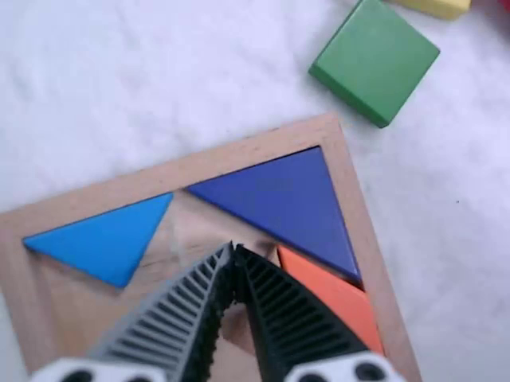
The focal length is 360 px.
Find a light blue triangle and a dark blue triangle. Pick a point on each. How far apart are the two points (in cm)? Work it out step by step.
Light blue triangle: pixel (105, 244), depth ≈ 11.5 cm
Dark blue triangle: pixel (284, 195), depth ≈ 12.3 cm
Difference in the image plane ≈ 6.0 cm
Depth difference = 12.3 − 11.5 = 0.8 cm
Total distance = √(difference in the image plane² + depth difference²) = √(6.0² + 0.8²) = 6.1 cm
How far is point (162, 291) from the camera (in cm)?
10.0
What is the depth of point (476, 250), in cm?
13.7
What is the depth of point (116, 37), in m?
0.128
